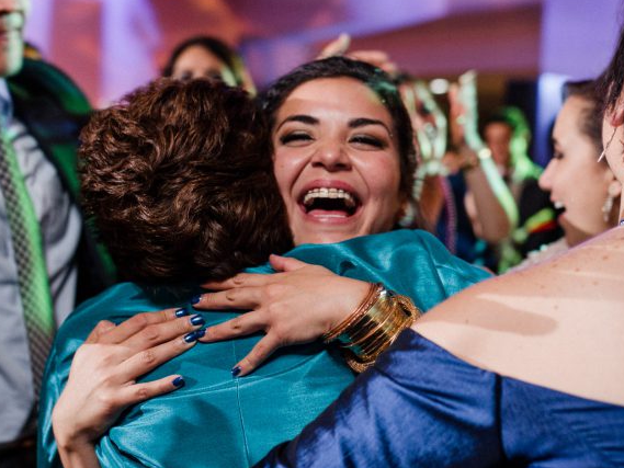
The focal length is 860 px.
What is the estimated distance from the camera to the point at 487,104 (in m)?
8.39

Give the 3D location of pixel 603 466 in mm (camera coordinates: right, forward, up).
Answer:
(295, 873, -235)

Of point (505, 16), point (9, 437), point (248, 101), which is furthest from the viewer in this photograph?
point (505, 16)

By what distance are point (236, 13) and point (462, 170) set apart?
18.6 feet

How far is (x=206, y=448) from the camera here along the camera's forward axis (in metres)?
1.17

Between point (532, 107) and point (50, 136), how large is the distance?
590cm

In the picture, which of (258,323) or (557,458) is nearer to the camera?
(557,458)

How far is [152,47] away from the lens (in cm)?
864

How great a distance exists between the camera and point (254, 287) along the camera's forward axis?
1278 mm

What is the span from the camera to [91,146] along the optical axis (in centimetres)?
137

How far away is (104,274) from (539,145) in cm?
545

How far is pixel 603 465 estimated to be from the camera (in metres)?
0.87

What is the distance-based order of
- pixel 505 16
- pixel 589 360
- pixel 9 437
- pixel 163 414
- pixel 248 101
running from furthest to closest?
1. pixel 505 16
2. pixel 9 437
3. pixel 248 101
4. pixel 163 414
5. pixel 589 360

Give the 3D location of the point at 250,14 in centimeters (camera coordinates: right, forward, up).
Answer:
(-65, 896, 231)

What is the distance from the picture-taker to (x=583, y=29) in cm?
713

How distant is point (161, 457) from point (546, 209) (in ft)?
6.62

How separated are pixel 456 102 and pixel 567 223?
1.21 m

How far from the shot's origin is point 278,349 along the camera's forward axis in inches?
48.5

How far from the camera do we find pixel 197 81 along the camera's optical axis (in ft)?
4.61

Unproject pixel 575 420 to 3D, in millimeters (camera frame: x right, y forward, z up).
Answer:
(266, 870, -188)

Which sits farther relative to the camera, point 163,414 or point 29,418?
point 29,418

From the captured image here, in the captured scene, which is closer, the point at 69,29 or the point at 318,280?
the point at 318,280

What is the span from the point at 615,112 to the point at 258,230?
1.90 ft
